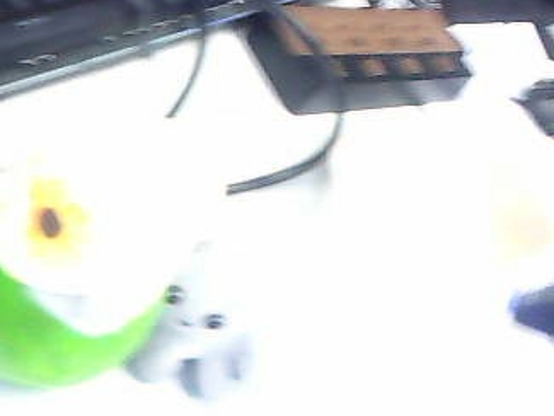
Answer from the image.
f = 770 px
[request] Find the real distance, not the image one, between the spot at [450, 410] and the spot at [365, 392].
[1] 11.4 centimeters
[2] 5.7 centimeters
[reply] 2
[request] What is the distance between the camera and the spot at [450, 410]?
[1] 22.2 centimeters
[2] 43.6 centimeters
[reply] 2
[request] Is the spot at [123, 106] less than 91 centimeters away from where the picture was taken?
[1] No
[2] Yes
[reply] 2
